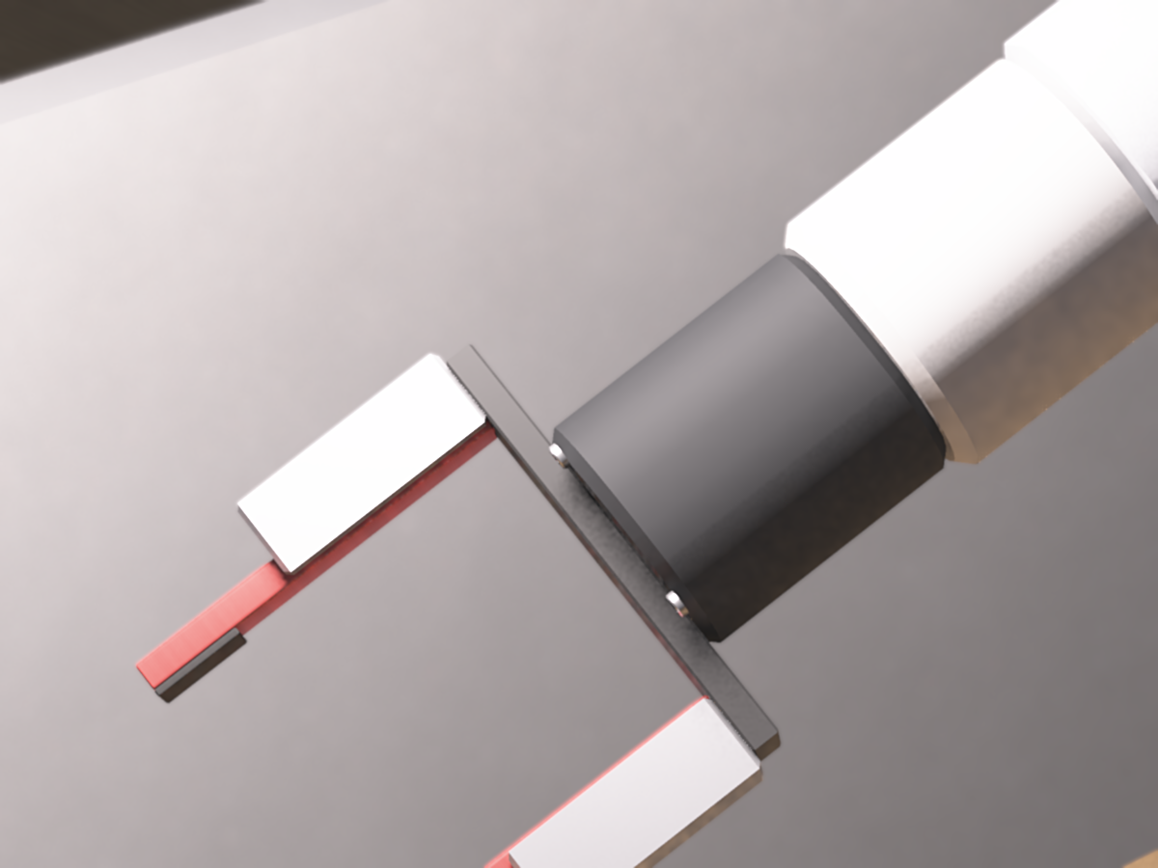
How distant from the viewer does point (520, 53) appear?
47.06 inches

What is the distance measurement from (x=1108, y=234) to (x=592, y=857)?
0.14 meters

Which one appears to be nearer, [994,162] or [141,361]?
[994,162]

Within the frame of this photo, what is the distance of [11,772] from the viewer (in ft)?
3.85

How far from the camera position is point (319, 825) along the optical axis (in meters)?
1.25

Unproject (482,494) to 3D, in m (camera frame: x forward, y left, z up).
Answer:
(1.245, 0.026, -0.016)

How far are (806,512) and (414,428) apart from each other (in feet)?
0.24

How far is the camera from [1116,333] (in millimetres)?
831

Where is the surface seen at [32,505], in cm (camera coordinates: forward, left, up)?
(114.6, 13.5, -1.8)

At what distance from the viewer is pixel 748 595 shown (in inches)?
32.52

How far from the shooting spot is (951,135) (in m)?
0.83

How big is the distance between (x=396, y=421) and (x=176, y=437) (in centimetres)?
33.8

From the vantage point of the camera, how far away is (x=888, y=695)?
1385 mm

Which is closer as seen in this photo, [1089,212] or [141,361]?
[1089,212]

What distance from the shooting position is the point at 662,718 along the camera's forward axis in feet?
4.34

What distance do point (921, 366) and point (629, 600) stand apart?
69 millimetres

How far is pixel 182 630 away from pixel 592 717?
1.563 ft

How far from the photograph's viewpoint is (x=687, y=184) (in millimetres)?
1252

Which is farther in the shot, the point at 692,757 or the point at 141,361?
the point at 141,361

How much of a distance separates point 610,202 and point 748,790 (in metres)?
0.42

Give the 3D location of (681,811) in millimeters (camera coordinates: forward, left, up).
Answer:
(820, -18, -67)
